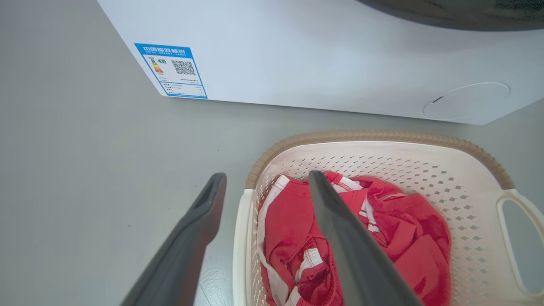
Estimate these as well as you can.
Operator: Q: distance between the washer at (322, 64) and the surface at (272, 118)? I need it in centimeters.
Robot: 13.5 cm.
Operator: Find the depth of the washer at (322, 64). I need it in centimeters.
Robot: 27.4 cm.
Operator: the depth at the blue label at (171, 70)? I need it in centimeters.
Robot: 31.0 cm.
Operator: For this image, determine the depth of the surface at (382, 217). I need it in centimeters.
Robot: 30.8 cm.
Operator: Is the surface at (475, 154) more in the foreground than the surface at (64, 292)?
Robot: Yes.
